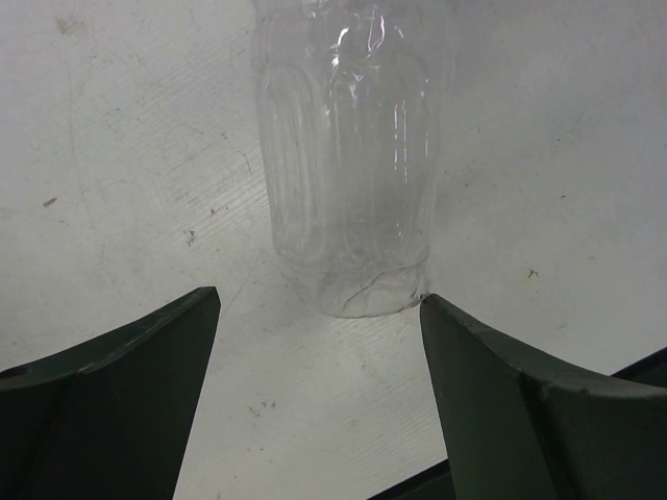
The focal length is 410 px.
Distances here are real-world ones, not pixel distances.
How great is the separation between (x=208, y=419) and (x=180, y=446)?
0.798ft

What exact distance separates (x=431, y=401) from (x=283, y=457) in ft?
0.436

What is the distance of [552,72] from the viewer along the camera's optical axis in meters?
0.286

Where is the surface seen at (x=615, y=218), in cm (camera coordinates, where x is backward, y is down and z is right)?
(-30.2, -2.7, 21.1)

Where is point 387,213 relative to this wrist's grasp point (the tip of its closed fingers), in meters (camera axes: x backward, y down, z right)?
(-0.157, -0.048, 0.047)

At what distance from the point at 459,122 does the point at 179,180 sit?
21.0 cm

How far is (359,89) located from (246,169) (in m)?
0.100

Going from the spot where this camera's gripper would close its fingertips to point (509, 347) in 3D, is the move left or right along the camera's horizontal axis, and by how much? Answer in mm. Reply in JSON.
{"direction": "right", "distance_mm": 46}

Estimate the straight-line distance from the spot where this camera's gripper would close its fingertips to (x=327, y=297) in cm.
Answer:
17.1

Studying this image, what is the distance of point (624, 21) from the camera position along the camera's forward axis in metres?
0.279

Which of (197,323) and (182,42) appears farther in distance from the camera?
(182,42)

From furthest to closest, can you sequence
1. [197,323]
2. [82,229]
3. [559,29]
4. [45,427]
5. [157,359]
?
[82,229]
[559,29]
[197,323]
[157,359]
[45,427]

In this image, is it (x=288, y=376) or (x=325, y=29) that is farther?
(x=288, y=376)

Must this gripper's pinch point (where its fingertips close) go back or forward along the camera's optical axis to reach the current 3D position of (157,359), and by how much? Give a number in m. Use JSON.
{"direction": "back", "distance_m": 0.048}

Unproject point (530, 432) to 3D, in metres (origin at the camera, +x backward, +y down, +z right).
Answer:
(-0.069, 0.030, 0.034)

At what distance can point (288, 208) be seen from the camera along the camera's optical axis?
0.309 meters

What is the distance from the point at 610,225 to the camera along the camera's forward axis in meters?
0.303

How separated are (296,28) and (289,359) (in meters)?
0.248

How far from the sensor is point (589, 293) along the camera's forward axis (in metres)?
0.312

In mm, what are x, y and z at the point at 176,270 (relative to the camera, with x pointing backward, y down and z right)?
(-319, 12, -121)

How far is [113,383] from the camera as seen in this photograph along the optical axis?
8.1 centimetres

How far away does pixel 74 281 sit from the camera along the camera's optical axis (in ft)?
1.062

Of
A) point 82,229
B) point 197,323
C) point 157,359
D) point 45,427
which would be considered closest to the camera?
point 45,427

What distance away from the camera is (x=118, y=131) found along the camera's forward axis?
30.3 cm

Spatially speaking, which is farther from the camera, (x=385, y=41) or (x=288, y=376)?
(x=288, y=376)

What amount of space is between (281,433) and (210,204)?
19.6 cm

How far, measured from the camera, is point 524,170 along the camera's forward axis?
29.8 centimetres
